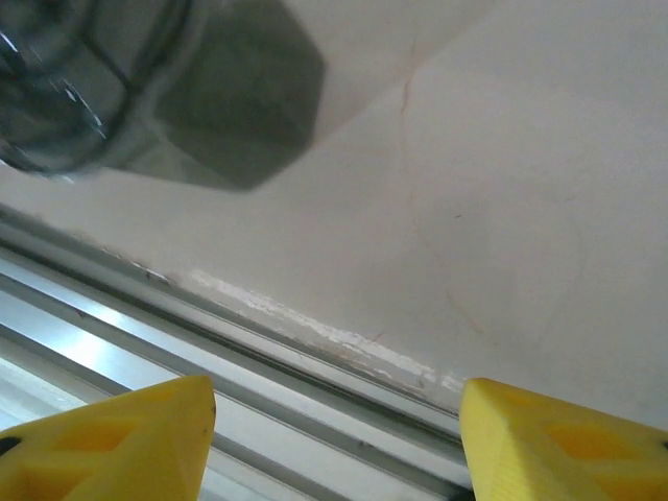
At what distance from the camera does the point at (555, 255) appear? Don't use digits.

sixteen centimetres

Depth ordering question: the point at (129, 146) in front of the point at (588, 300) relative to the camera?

no

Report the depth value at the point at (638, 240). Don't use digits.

fifteen centimetres

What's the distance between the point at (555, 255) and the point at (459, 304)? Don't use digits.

four centimetres

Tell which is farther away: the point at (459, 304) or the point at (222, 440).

the point at (222, 440)

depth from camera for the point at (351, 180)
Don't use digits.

eighteen centimetres

